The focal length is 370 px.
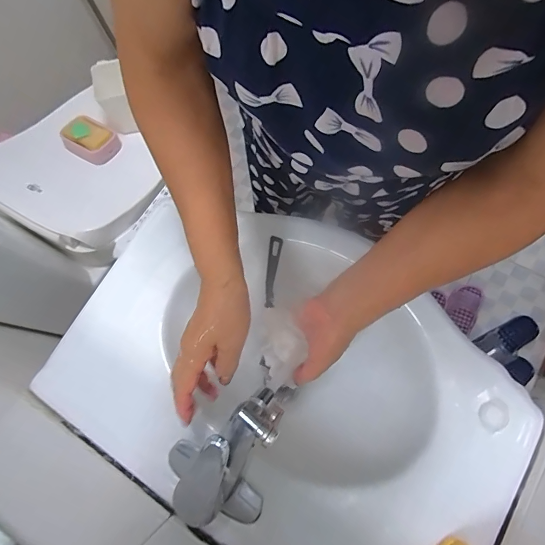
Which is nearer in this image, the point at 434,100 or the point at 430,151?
the point at 434,100

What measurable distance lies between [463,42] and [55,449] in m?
0.605

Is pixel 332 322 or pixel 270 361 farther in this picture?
pixel 270 361

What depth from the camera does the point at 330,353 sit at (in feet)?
1.408

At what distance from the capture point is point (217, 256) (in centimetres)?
35.4

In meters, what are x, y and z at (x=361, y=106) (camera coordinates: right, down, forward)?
(0.065, -0.121, 0.270)

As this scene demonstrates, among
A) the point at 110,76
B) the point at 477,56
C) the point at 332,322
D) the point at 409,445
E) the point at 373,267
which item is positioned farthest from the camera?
the point at 110,76

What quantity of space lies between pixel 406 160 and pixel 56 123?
963 mm

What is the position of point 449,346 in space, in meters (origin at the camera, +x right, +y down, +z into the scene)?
(0.227, 0.095, 0.474)

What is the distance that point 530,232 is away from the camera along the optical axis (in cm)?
28.5

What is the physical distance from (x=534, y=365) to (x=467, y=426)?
886 millimetres

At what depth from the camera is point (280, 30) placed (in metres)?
0.231

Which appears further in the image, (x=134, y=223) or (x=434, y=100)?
(x=134, y=223)

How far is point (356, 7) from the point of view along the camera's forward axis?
22.3cm

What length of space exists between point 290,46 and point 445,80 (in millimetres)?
99

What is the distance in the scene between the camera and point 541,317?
1164mm

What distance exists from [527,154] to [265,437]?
0.326 meters

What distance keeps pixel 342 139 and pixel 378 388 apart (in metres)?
0.339

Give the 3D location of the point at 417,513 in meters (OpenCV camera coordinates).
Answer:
(0.167, 0.277, 0.425)

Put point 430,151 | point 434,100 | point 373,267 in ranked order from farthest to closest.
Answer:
point 373,267, point 430,151, point 434,100

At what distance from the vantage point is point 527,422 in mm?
434

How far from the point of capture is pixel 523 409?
0.433 m

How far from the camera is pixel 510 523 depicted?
0.412 meters
